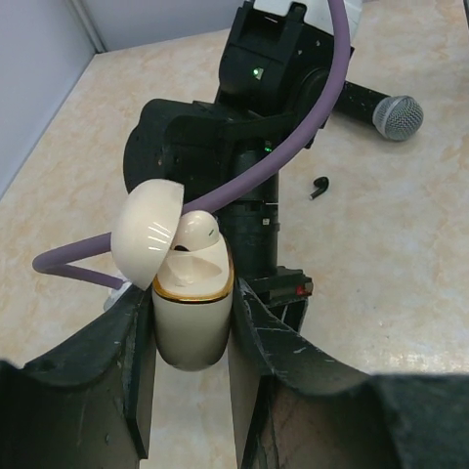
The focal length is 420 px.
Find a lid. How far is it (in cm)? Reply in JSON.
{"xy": [150, 214], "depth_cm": 11.1}
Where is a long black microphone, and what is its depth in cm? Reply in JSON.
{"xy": [392, 112], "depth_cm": 48.2}
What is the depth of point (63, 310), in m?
0.522
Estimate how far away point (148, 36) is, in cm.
95.9
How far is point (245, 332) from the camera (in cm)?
9.5
